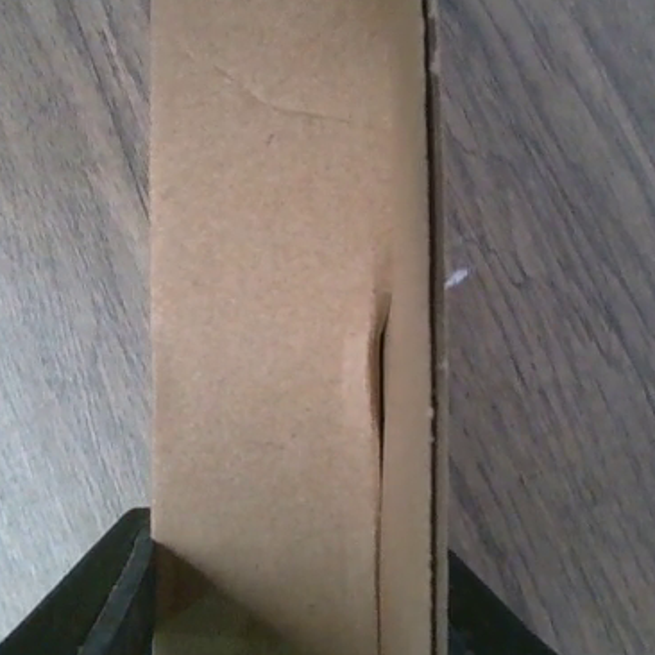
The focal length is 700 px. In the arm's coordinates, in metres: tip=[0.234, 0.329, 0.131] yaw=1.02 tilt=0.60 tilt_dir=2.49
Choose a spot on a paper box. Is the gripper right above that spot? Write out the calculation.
Paper box: at (263, 228)
Going straight down, the gripper lands at: (271, 550)
Error right in the picture: about -0.002 m
Error up in the picture: about 0.040 m
Picture right, in the arm's axes = (cos(yaw), sin(yaw)) = (cos(1.02), sin(1.02)) = (0.523, 0.852)
Picture up, in the arm's axes = (-sin(yaw), cos(yaw)) = (-0.852, 0.523)
Move = error right * picture right + error up * picture up = -0.002 * (0.523, 0.852) + 0.040 * (-0.852, 0.523) = (-0.035, 0.019) m
Goal = tip + move = (0.234, 0.329) + (-0.035, 0.019) = (0.199, 0.348) m
Distance to move = sqrt((-0.035)^2 + 0.019^2) = 0.040 m
Lined up (within 0.02 m)? 0.040 >= 0.02, so no
